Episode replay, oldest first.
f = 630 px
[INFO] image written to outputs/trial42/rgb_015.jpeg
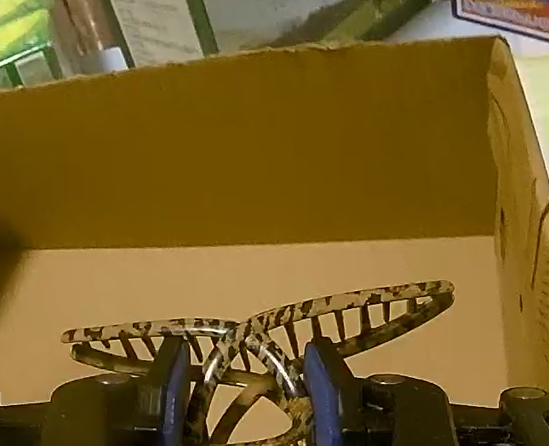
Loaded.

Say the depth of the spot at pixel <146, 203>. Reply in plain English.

The depth is 36.4cm.

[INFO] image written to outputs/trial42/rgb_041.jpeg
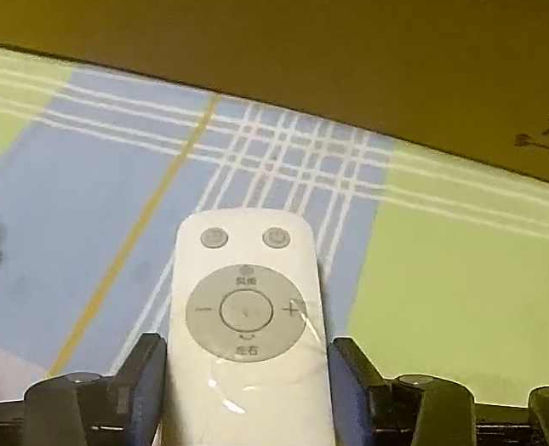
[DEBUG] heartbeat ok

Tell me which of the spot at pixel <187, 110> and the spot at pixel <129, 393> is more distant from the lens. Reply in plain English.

The farther one is the spot at pixel <187, 110>.

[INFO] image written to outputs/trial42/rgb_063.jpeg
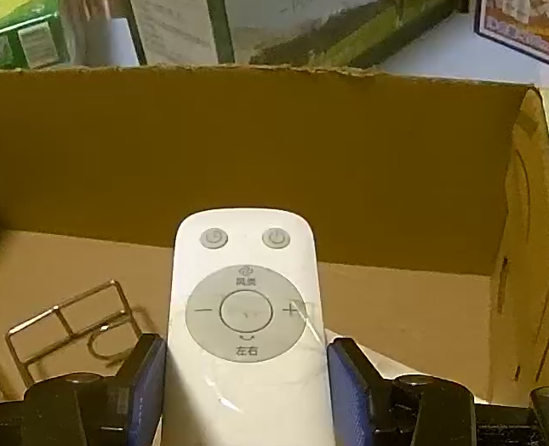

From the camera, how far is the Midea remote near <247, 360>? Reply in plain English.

14.0cm.

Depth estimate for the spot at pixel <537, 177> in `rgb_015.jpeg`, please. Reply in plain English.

19.6cm, roughly.

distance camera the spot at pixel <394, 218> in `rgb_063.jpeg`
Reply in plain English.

It's roughly 31.7cm from the lens.

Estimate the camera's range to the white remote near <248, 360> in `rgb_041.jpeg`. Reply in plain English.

It's 14.0cm away.

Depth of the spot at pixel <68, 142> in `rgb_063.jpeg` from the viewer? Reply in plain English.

I'd estimate 32.4cm.

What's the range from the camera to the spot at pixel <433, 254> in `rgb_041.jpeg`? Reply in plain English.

About 21.0cm.

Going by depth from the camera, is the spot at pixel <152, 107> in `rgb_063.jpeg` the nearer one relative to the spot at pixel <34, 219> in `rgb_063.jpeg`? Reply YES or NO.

YES

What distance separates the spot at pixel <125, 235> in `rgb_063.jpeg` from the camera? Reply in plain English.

That's 37.6cm.

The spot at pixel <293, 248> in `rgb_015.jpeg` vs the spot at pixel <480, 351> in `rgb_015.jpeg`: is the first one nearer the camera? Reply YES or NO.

NO

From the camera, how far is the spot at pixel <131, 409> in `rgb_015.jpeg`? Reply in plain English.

About 9.6cm from the camera.

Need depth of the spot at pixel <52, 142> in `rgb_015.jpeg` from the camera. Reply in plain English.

It's roughly 33.7cm from the lens.

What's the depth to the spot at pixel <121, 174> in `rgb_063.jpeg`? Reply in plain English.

I'd estimate 33.4cm.

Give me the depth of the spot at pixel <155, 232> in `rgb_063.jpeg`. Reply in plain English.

About 36.8cm from the camera.

